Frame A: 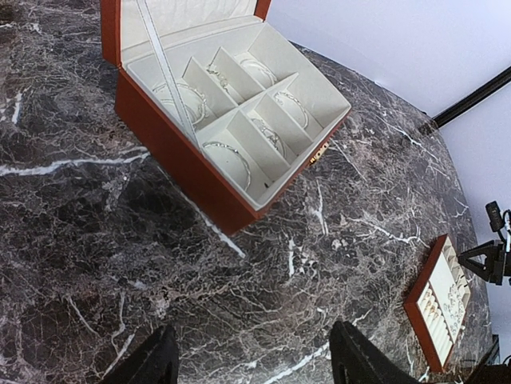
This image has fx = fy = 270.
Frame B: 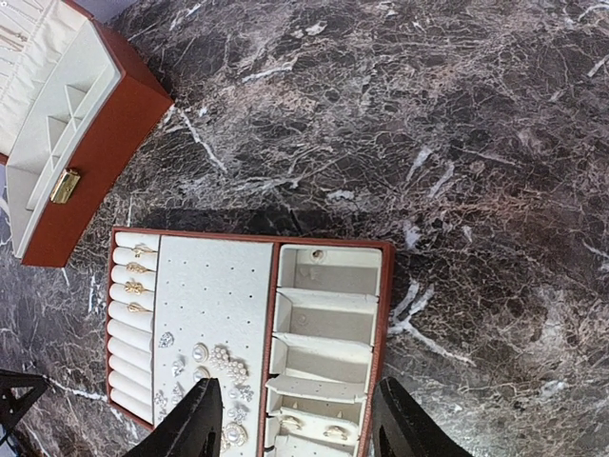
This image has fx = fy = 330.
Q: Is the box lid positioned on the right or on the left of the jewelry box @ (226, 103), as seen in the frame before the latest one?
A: Left.
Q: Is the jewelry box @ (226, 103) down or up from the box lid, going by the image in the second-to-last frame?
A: Down.
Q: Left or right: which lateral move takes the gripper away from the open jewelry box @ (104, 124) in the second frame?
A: Right.
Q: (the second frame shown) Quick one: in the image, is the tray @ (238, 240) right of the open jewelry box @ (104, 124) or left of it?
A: Right.
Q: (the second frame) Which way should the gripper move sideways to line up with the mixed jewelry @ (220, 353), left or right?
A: Left.
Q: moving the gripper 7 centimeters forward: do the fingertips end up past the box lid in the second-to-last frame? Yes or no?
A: No.
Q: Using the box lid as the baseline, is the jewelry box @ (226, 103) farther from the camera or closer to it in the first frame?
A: Farther.
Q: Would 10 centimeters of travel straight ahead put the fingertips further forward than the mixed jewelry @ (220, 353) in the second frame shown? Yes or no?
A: Yes.
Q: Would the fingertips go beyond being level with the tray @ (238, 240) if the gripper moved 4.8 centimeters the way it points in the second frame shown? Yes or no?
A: No.
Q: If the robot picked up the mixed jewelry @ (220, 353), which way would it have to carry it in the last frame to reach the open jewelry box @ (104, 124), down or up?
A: Up.
